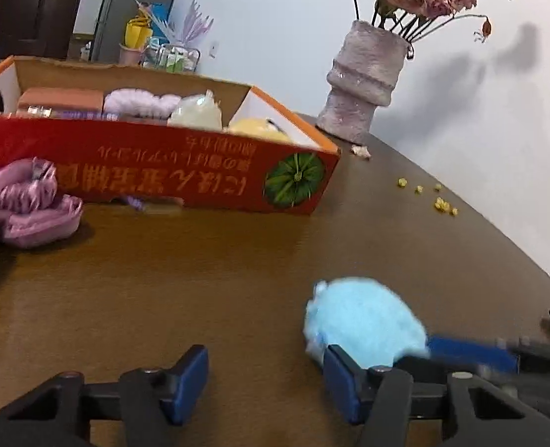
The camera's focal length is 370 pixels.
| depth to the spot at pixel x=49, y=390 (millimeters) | 77 |
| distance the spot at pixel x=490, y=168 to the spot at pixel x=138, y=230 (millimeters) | 681 |
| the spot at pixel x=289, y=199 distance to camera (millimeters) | 335 |
